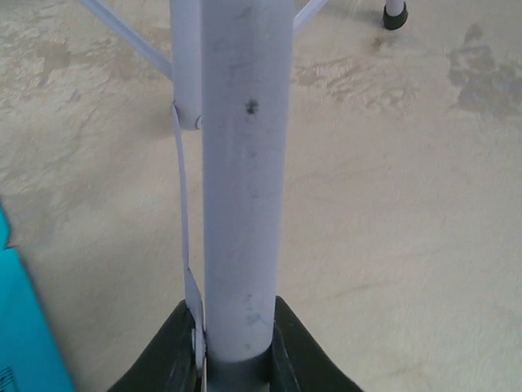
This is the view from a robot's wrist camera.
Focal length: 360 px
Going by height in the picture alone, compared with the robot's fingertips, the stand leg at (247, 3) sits higher.
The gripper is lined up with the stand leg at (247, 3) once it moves 0.2cm to the right and 7.4cm up.
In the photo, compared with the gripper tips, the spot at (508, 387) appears lower.
